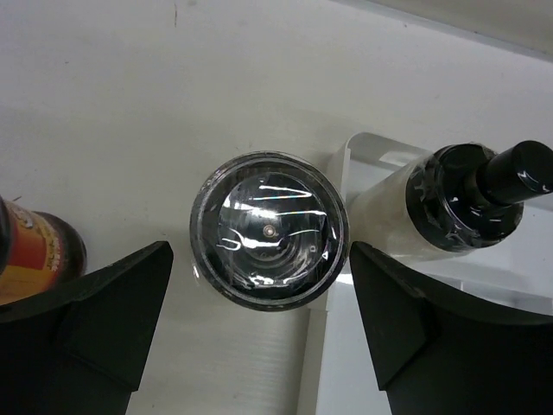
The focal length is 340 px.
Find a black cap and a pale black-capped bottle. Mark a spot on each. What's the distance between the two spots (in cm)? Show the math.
Black cap: at (517, 176), depth ~ 14.3 cm
Pale black-capped bottle: at (452, 203), depth ~ 16.8 cm
Difference across the image ~ 1.8 cm
Depth difference = 16.8 - 14.3 = 2.5 cm
Total distance = sqrt(difference across the image**2 + depth difference**2) = sqrt(1.8**2 + 2.5**2) = 3.1 cm
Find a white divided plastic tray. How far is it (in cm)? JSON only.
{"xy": [510, 272], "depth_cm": 29.5}
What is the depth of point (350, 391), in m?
0.24
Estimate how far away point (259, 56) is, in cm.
29.9
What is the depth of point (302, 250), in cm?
12.9
